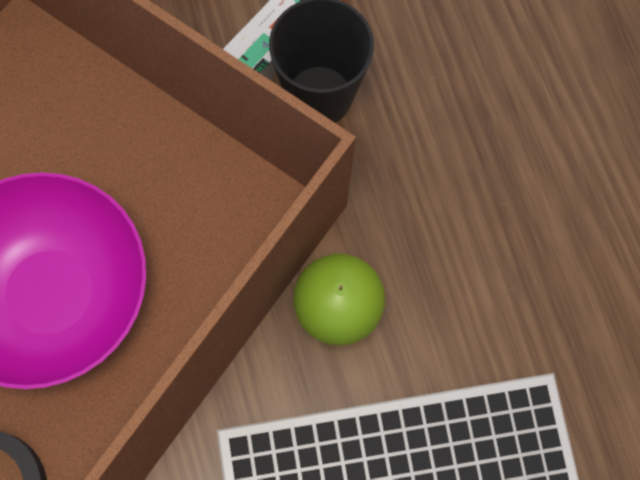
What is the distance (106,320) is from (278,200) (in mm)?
192

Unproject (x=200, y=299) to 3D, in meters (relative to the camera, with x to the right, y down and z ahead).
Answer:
(-0.108, 0.054, 0.928)

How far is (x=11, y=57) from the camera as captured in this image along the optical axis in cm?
99.4

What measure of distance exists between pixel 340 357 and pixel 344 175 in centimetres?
17.2

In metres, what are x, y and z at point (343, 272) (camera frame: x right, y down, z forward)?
(0.020, 0.028, 0.866)

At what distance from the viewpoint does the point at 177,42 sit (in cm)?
84.4

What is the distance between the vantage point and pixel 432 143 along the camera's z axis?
3.211 ft

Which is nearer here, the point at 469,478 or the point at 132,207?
the point at 469,478

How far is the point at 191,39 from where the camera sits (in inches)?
32.20

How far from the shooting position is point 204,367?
2.682 feet

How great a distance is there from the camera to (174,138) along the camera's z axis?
97.3 cm

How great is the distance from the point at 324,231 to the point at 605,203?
268mm

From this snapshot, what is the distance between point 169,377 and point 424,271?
29.6 cm

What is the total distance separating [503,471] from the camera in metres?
0.88

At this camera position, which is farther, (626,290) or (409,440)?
(626,290)

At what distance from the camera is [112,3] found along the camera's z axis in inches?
34.00
